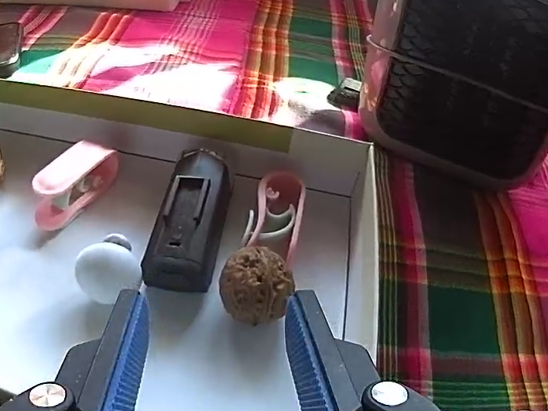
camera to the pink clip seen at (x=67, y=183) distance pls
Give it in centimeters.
19.3cm
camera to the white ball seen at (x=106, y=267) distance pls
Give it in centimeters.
17.0cm
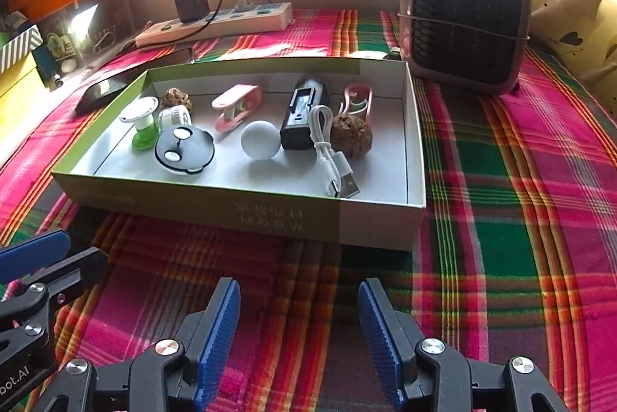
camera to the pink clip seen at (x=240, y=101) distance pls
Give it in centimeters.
22.9cm
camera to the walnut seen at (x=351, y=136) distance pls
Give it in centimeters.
18.2cm
